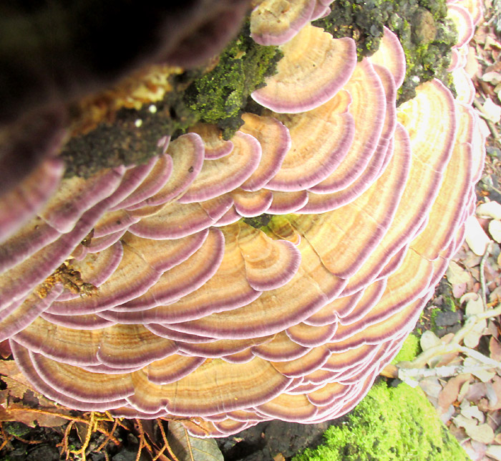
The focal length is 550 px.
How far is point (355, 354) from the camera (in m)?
0.306
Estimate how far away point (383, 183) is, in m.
0.254
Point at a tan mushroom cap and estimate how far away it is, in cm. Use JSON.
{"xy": [364, 126], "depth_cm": 22.7}
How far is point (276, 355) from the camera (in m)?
0.270
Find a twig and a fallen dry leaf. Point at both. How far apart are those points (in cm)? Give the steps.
Twig: pixel (438, 372), depth ≈ 47.3 cm
Fallen dry leaf: pixel (475, 236), depth ≈ 52.5 cm
Difference across the image ≈ 12.7 cm
Depth difference = 52.5 − 47.3 = 5.2 cm
Straight-line distance = √(difference across the image² + depth difference²) = √(12.7² + 5.2²) = 13.7 cm
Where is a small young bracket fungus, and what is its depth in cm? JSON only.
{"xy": [308, 72], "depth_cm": 21.0}
